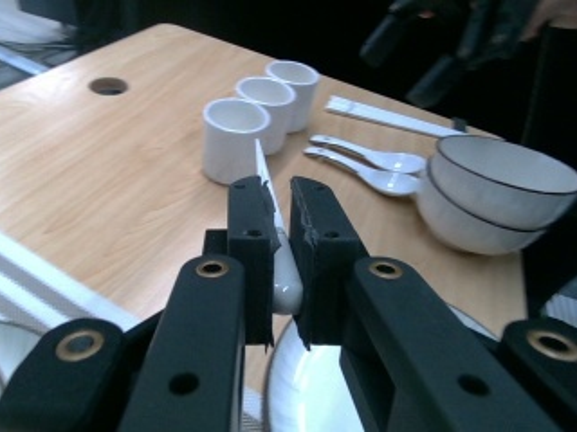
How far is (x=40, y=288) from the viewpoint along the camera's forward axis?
26.5 cm

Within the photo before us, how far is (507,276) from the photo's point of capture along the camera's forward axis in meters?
0.385

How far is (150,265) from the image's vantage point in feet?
0.992

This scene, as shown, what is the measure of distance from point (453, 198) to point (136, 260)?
0.882 feet

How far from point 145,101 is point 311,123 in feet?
0.704

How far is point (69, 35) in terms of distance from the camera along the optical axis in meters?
1.867

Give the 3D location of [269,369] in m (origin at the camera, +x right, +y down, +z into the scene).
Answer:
(-0.011, 0.088, 0.222)

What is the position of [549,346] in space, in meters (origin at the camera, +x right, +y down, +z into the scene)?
(0.040, 0.020, 0.065)

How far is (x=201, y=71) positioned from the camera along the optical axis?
1.853 ft

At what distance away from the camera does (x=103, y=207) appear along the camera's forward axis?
1.097 ft

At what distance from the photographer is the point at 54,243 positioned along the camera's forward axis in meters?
0.295

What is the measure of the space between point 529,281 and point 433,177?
269 millimetres

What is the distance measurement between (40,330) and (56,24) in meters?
2.251

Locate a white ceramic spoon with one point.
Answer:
[278,236]

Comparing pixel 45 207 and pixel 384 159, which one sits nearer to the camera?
pixel 45 207

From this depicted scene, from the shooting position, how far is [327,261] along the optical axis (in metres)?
0.083

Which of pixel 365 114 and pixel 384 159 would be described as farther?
pixel 365 114

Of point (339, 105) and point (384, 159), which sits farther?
point (339, 105)
